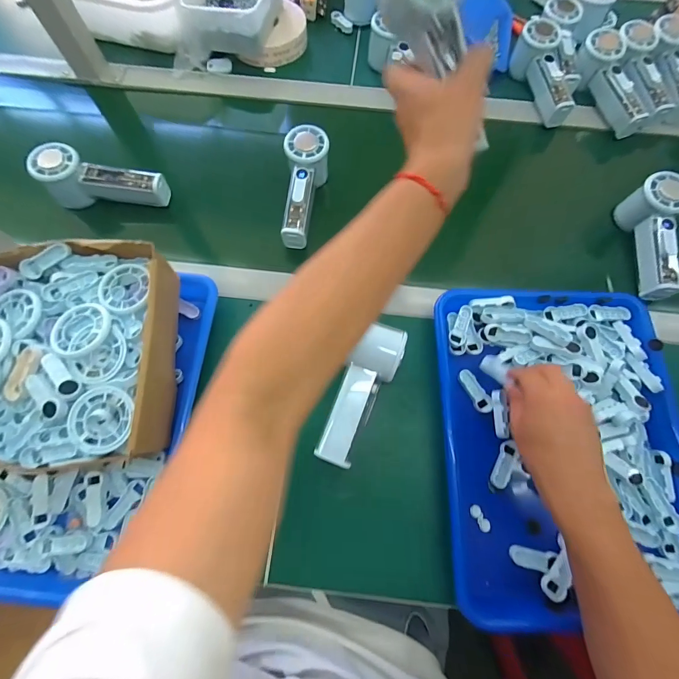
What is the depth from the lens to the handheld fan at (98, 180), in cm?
46.0
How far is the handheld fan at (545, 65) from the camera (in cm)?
51.9
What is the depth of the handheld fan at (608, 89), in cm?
50.7
